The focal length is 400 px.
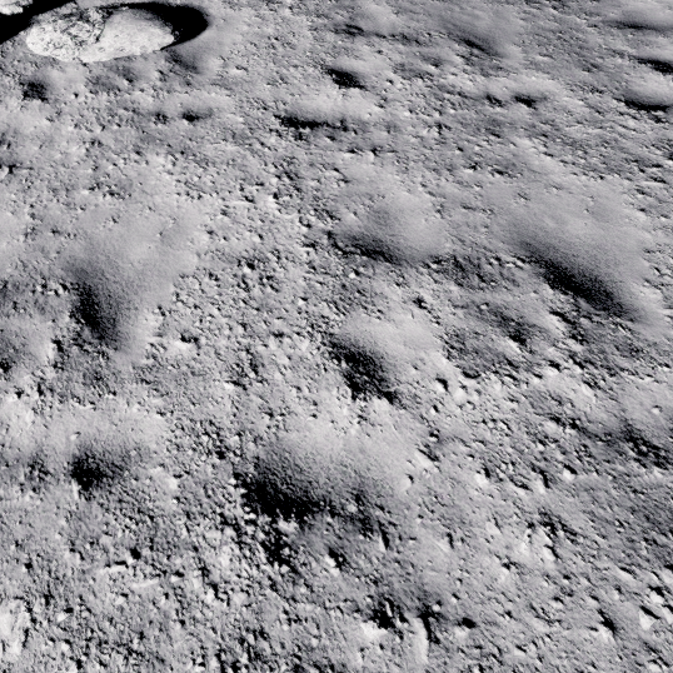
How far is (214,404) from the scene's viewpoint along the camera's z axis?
3069 millimetres

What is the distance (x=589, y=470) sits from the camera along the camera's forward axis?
2562 millimetres

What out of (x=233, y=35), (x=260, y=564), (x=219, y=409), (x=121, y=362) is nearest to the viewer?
(x=260, y=564)

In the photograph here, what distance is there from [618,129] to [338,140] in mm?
3186

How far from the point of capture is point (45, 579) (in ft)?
8.49

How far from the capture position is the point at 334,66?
5221 millimetres

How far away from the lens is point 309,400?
3.00 meters

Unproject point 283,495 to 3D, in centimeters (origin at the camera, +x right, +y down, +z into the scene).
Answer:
(-34, 103, 269)

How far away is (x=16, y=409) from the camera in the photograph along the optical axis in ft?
10.6

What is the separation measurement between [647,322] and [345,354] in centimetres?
235

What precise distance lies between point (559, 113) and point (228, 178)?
12.9ft

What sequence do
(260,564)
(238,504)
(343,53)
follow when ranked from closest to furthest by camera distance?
(260,564), (238,504), (343,53)

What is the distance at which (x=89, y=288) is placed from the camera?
373cm

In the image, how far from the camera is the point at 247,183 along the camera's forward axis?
421 cm

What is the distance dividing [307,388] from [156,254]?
2.06 meters

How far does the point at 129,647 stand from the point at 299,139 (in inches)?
182

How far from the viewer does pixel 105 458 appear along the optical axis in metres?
2.96

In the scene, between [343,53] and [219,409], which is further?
[343,53]

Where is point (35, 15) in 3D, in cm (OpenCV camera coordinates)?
(-475, -509, 621)

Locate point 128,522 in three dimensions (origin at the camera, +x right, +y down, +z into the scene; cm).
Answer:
(-133, 118, 271)

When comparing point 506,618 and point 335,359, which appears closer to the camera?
point 506,618

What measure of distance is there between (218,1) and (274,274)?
5.75m
